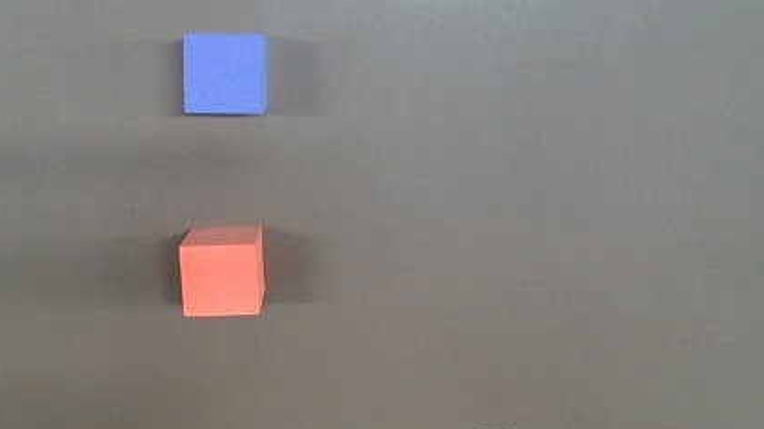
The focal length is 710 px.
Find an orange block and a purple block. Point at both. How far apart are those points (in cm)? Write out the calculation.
Orange block: at (222, 271), depth ~ 56.7 cm
Purple block: at (226, 75), depth ~ 53.3 cm
Gap in the image plane ~ 15.2 cm
Depth gap = 56.7 - 53.3 = 3.4 cm
Straight-line distance = sqrt(gap in the image plane**2 + depth gap**2) = sqrt(15.2**2 + 3.4**2) = 15.6 cm
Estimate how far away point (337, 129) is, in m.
0.601
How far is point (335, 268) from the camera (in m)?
0.628
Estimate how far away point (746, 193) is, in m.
0.609
